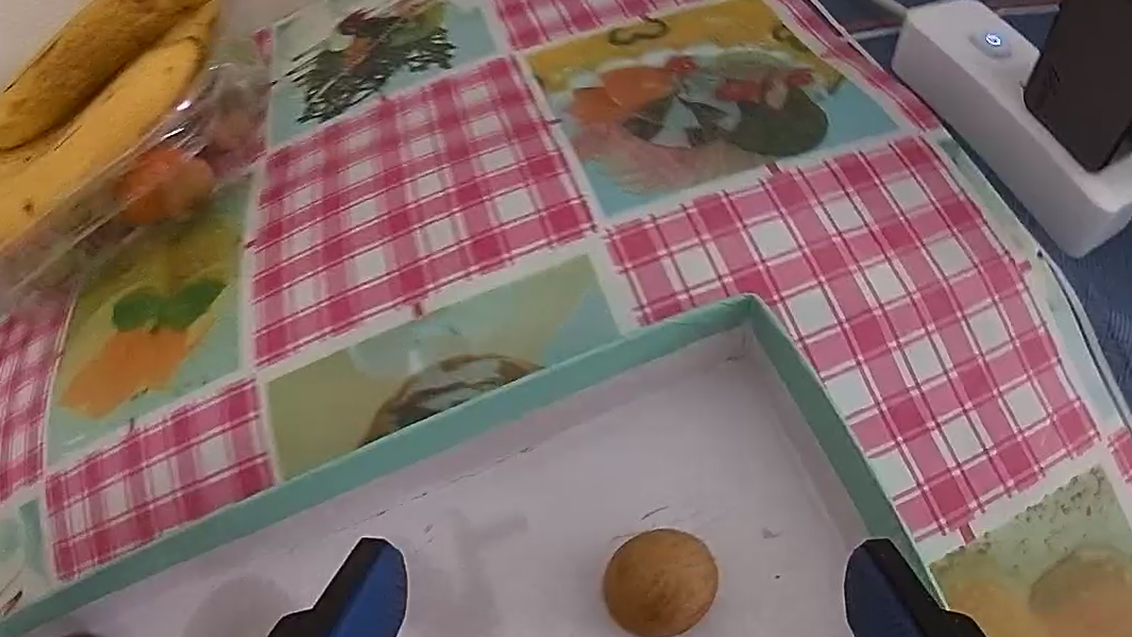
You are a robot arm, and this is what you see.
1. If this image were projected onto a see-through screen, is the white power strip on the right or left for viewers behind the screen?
left
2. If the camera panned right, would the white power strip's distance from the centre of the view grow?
no
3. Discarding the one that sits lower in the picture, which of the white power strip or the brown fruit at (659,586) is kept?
the white power strip
